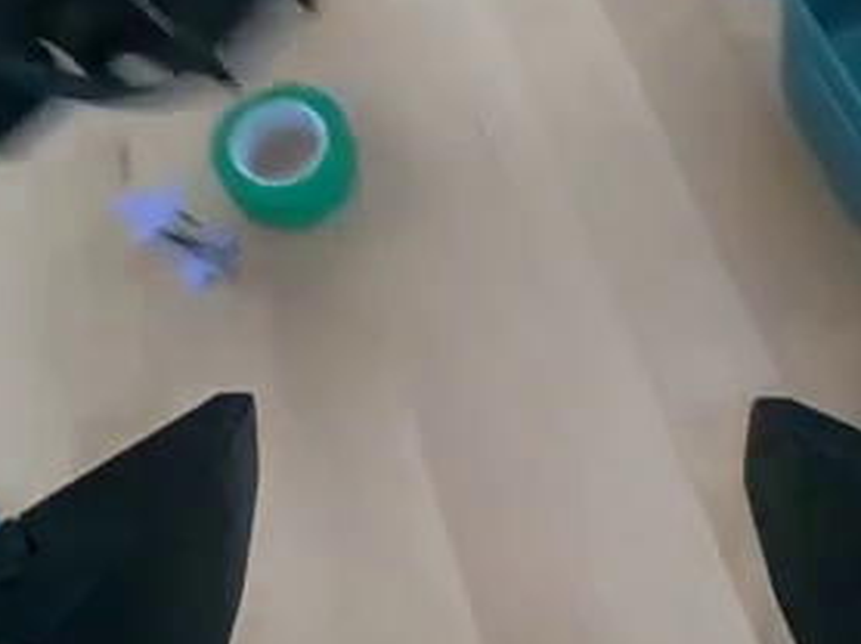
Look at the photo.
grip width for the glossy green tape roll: 2 inches
